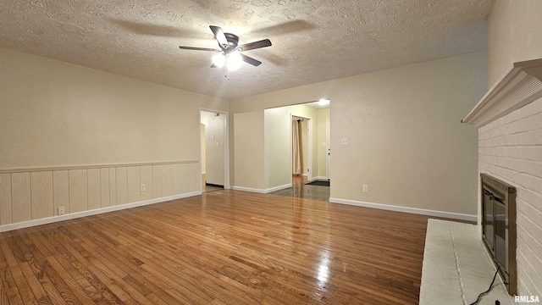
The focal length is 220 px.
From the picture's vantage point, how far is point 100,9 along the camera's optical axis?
6.97 ft

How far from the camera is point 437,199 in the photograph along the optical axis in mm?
3395

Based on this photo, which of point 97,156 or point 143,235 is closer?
point 143,235

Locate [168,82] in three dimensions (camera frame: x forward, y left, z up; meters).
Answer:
(4.45, 2.08, 1.41)

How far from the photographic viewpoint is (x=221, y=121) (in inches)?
246

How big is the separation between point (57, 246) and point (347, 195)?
13.9 feet

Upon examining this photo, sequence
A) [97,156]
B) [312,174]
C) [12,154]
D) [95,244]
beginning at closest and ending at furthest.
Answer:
[95,244] < [12,154] < [97,156] < [312,174]

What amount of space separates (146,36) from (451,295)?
143 inches

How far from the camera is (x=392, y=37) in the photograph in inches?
106

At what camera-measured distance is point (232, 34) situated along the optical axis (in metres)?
2.54

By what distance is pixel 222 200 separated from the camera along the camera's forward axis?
4.71 m

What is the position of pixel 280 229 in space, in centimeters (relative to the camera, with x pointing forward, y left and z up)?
(294, -13, -102)

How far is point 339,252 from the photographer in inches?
89.2

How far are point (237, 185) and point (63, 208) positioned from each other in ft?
11.3

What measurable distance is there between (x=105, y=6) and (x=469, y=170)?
4838 millimetres

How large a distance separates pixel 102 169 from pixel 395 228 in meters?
4.73

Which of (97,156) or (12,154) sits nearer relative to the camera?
(12,154)

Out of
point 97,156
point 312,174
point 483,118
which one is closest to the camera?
point 483,118

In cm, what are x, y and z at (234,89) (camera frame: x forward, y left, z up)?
(500, 84, 143)

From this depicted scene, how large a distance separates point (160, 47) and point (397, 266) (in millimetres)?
3652

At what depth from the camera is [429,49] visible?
3008 millimetres

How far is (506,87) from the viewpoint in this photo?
110cm

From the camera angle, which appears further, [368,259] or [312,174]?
[312,174]
